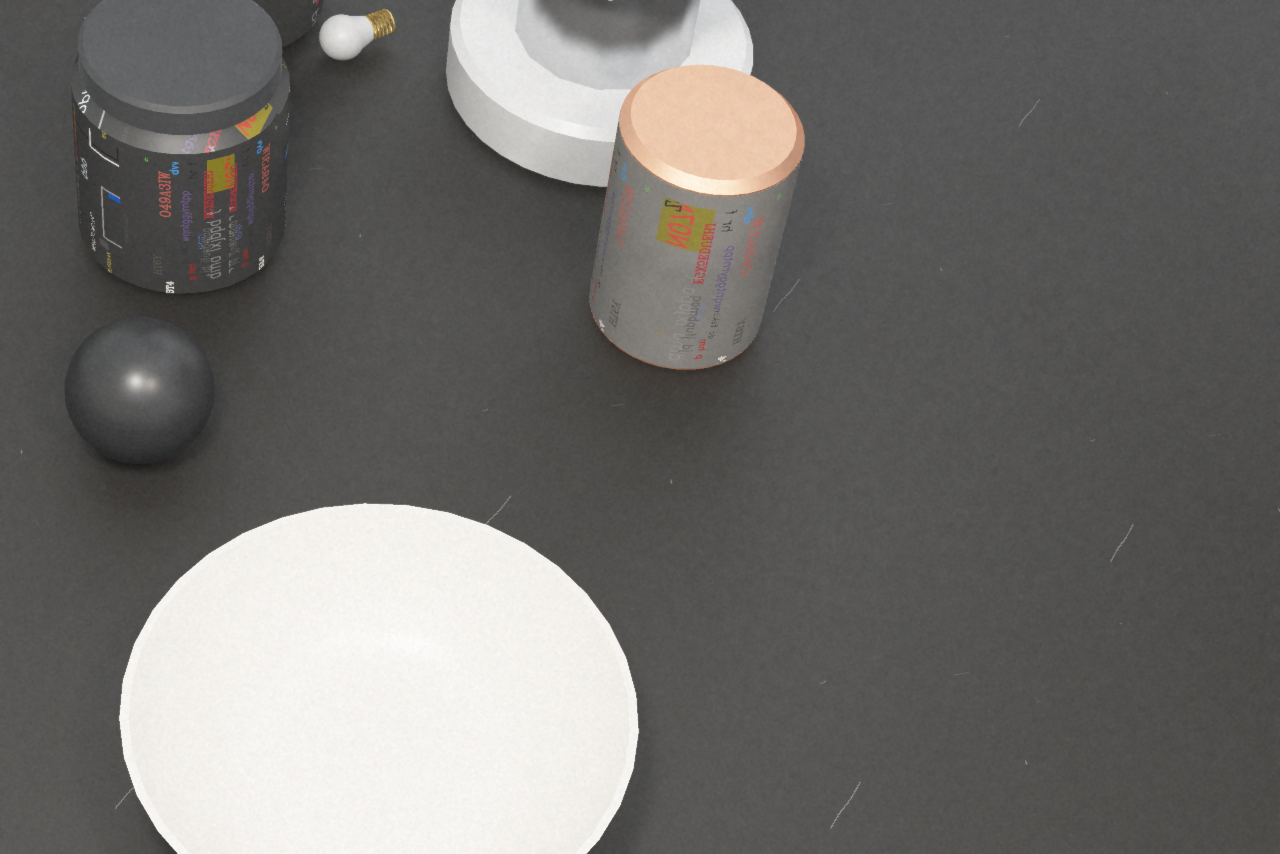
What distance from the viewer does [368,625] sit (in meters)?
0.918

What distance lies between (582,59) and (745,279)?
0.476ft

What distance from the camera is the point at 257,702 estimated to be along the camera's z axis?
35.27 inches

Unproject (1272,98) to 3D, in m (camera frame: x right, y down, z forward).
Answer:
(0.306, -0.159, 1.201)

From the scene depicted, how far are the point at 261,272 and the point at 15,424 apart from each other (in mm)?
127

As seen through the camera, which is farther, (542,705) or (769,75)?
(769,75)

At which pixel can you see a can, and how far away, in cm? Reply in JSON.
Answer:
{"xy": [694, 215], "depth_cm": 96.3}

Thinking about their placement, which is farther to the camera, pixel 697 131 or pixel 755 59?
pixel 755 59

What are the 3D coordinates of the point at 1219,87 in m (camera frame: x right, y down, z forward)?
(0.281, -0.164, 1.201)

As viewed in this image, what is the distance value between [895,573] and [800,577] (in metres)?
0.039

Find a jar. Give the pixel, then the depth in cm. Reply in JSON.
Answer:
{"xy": [180, 141], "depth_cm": 95.9}

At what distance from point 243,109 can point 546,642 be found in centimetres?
24.1

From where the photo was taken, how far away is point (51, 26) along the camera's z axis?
1120mm

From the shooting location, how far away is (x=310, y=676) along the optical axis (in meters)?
0.908

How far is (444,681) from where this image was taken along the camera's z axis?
914mm

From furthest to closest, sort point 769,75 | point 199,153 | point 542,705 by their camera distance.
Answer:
point 769,75
point 199,153
point 542,705

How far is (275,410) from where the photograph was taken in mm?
993

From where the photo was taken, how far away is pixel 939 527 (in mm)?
1000

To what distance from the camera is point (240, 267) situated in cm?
102.1
